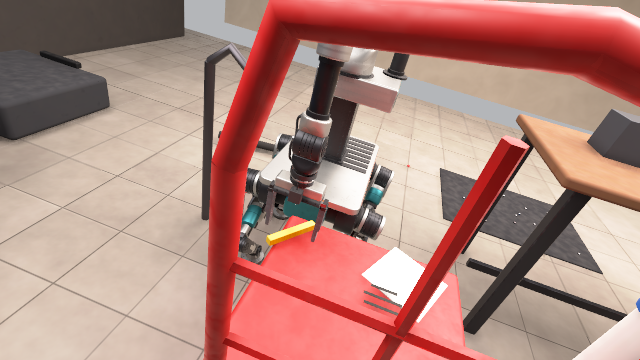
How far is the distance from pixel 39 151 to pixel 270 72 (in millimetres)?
2064

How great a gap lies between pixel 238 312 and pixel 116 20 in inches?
142.05

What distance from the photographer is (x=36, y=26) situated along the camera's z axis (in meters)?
2.531

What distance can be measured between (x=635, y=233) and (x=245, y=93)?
3.260 metres

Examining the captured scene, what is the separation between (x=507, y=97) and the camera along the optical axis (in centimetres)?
483.5

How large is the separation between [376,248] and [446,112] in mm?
3415

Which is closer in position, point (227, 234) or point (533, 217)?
point (227, 234)

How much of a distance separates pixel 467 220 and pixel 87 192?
176.9 centimetres

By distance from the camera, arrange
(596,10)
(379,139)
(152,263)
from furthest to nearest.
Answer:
(379,139), (152,263), (596,10)

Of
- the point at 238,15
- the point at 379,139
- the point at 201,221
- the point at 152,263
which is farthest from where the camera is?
the point at 238,15

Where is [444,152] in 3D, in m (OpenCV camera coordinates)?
(1.116, -0.246, 2.879)

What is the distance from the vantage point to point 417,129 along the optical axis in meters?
3.215

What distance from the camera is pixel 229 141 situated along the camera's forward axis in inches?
10.87

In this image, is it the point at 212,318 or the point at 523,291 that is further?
the point at 523,291

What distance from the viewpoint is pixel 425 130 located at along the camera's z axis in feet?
10.633

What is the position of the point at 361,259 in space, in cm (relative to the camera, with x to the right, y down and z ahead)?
(11.9, 22.8, 92.0)

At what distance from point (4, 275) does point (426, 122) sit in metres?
3.373

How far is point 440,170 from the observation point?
99.69 inches

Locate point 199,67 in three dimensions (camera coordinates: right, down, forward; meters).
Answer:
(-1.250, -1.167, 3.331)

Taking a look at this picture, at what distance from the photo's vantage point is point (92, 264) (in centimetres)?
122.9

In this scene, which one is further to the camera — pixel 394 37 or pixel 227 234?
pixel 227 234

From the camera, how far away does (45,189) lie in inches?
58.69

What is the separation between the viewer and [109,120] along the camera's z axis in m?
2.105
